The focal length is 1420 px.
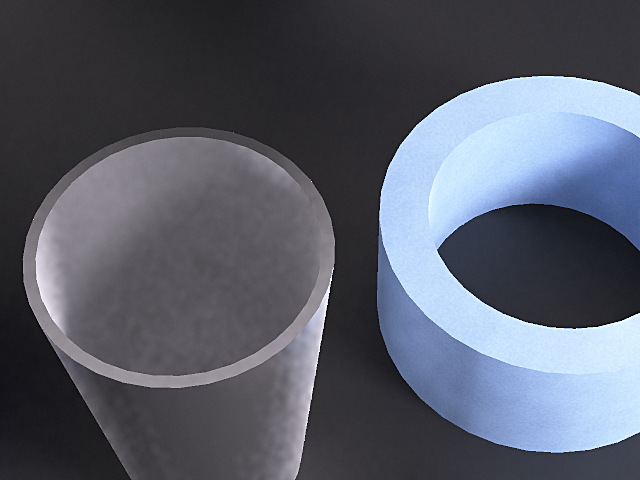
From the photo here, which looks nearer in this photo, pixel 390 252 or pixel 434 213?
pixel 390 252

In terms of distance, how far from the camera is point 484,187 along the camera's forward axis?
455mm

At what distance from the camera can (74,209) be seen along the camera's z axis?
1.146ft

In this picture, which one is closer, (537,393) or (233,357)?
(537,393)

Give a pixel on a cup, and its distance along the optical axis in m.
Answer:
[187, 299], 0.401 m

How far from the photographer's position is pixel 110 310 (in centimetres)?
38.2

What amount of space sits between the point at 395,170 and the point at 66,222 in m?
0.11

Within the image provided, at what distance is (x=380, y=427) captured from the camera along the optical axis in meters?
0.42

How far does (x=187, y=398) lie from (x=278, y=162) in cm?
6.4

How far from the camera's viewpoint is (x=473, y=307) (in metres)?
0.39

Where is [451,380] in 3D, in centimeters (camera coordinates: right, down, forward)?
(3.7, 4.0, 40.6)

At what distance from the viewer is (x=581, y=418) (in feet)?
1.32

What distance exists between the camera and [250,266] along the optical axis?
385mm

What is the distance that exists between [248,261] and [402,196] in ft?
0.18

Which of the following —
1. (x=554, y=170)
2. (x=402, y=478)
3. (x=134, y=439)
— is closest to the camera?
(x=134, y=439)

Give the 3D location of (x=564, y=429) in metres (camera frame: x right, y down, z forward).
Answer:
(0.070, 0.054, 0.407)

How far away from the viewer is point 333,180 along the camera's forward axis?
0.48m

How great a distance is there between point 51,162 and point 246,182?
0.14 metres
